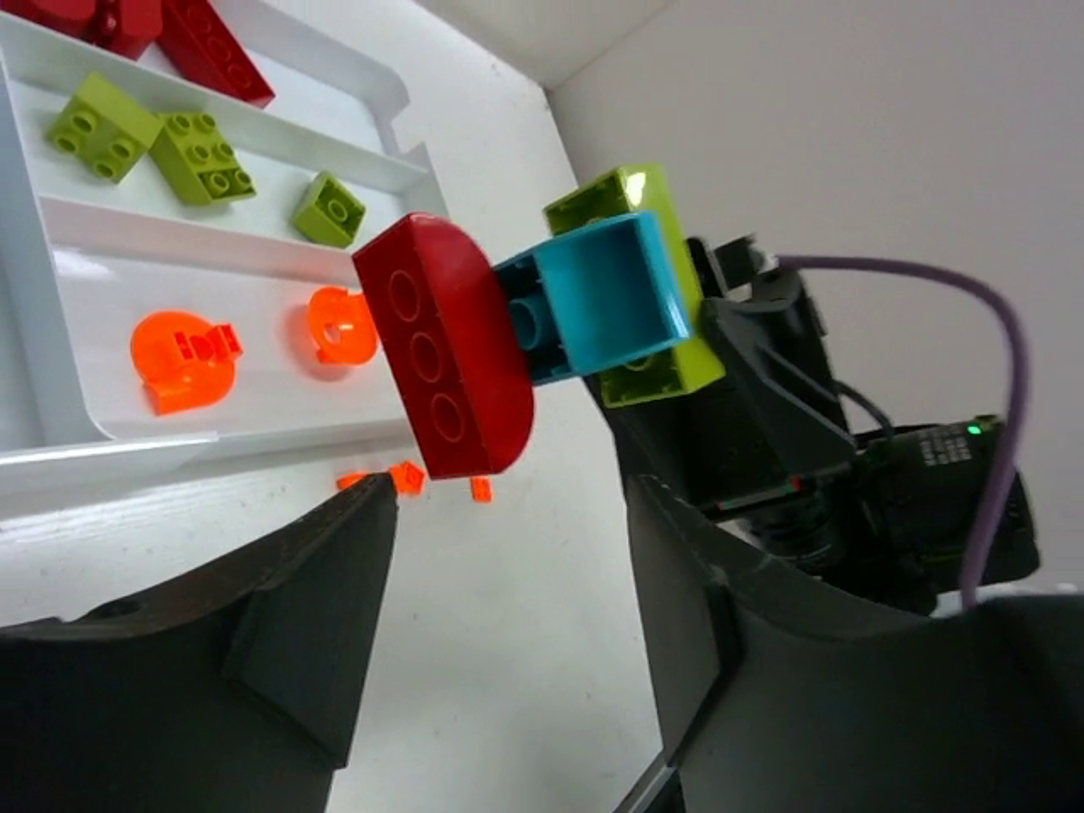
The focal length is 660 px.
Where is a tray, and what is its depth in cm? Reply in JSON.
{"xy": [99, 254], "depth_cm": 28.8}
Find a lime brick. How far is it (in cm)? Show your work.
Position in the image: (104, 127)
Opposite edges: (83, 161), (129, 97)
Size in pixels = √((129 - 83)² + (161 - 97)²) = 79 px
Physical size ≈ 3.6 cm
Depth = focal length × physical size / size in pixels = 660 × 3.6 / 79 = 30.1 cm
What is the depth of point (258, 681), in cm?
7.8
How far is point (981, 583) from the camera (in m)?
0.299
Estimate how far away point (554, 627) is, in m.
0.464
